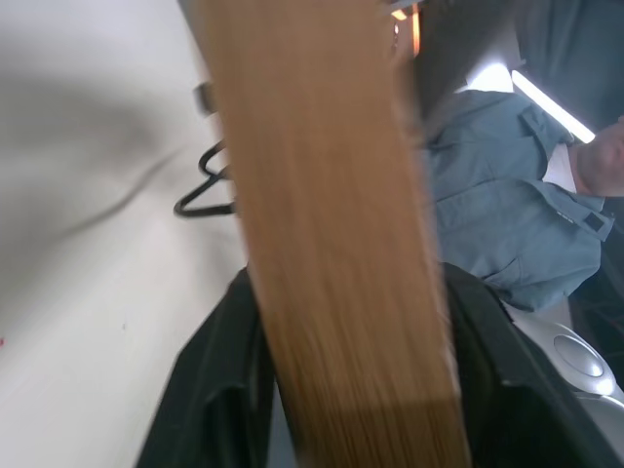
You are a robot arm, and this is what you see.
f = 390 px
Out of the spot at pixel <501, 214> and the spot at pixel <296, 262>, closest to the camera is the spot at pixel <296, 262>.
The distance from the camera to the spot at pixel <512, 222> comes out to 32 inches.
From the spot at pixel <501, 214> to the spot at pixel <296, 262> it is 33 inches.
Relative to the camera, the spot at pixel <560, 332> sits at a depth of 13 inches.
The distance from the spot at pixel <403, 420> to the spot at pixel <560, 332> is 13 inches.
